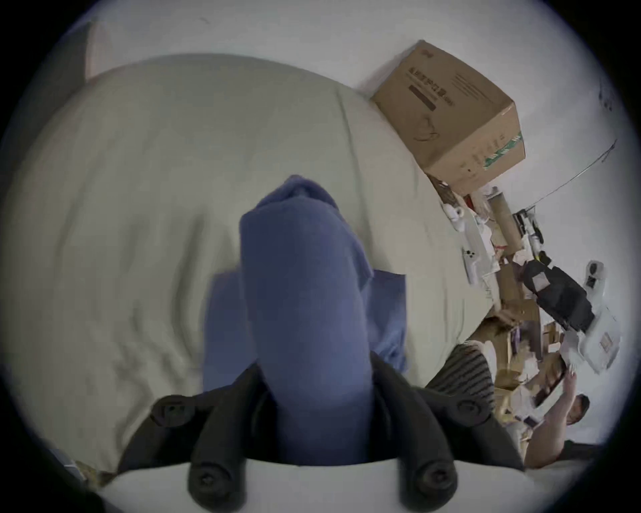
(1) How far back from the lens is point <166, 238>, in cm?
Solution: 16.7 centimeters
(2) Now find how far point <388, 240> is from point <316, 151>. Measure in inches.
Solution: 8.7 inches
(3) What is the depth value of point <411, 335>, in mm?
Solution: 284 millimeters
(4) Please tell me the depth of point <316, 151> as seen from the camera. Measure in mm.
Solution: 336 millimeters
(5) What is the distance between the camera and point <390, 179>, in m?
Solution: 0.439 meters
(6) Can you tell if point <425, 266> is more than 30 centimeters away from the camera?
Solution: yes
